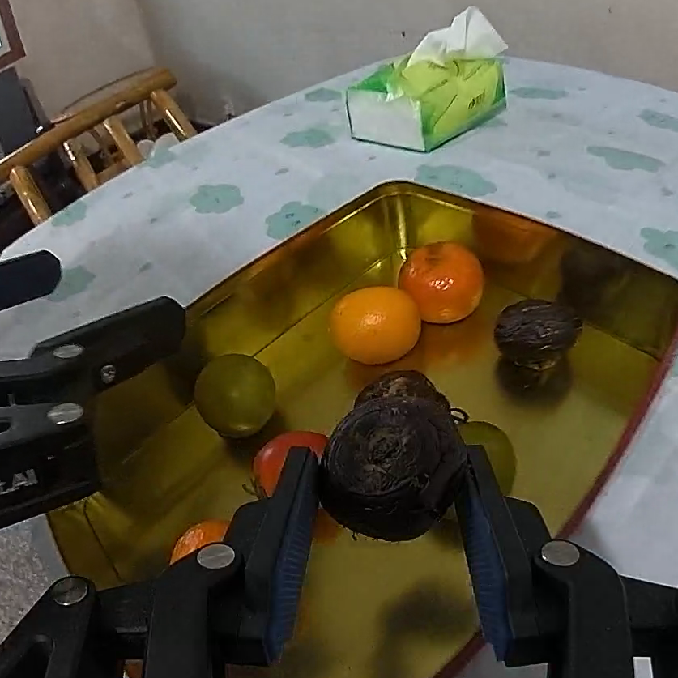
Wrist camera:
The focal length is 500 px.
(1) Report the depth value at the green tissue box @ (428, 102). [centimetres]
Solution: 38.2
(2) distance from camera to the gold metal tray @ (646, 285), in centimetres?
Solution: 19.3
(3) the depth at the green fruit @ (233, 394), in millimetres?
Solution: 201
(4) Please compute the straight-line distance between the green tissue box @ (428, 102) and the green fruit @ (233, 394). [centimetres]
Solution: 30.0
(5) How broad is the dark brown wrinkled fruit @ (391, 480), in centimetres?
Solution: 3.3
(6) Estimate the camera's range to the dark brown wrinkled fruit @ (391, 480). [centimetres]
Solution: 10.4
